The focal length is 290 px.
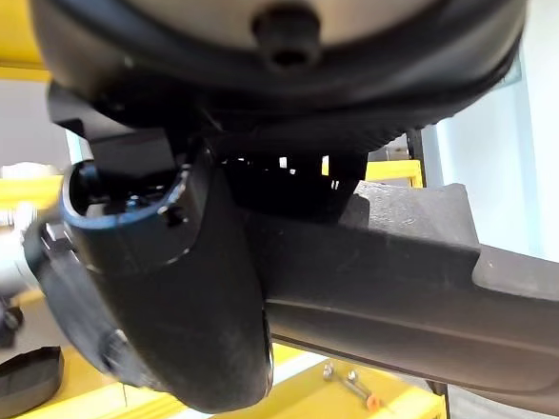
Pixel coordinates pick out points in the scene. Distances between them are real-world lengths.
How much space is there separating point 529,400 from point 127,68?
162 millimetres

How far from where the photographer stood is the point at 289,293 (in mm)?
83

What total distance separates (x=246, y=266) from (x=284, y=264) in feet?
0.046

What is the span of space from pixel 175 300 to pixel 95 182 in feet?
0.100

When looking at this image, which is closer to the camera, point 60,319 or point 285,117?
point 285,117

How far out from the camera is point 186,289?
0.059 m

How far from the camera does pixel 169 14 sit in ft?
0.142

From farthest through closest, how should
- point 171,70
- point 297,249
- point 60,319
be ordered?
1. point 60,319
2. point 297,249
3. point 171,70

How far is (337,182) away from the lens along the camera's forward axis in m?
0.099

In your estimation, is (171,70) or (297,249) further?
(297,249)

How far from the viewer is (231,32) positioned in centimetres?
4.6

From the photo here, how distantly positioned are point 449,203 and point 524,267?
0.092 feet

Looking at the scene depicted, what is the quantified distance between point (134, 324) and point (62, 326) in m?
0.145

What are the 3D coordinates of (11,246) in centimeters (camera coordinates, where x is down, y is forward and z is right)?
(2.4, 18.6, -17.8)

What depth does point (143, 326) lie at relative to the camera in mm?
61

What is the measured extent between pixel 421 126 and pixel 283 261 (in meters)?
0.048

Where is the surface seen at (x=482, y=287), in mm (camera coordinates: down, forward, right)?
(22, 79, 56)

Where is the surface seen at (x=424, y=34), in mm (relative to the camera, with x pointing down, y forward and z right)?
(-28, 48, 24)

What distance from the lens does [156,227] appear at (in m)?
0.053

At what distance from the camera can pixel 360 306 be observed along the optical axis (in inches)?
3.24

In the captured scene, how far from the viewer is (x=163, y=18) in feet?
0.142

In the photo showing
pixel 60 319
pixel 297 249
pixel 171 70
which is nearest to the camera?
pixel 171 70

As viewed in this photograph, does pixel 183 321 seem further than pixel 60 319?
No
